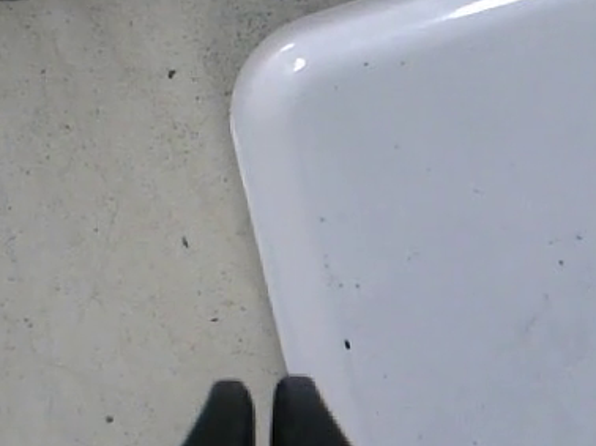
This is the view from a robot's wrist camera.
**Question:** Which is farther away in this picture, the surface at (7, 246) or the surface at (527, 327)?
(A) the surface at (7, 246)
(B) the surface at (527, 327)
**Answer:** A

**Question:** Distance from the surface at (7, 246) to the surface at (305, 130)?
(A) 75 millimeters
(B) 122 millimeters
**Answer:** B

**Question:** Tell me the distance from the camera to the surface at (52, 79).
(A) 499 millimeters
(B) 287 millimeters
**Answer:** B

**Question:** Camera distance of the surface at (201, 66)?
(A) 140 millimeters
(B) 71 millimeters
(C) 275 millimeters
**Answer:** C

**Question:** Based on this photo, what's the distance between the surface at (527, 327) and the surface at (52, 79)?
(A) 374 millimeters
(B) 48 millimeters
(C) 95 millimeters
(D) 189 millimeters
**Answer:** D

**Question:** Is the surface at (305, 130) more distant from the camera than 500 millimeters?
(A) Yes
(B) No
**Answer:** B

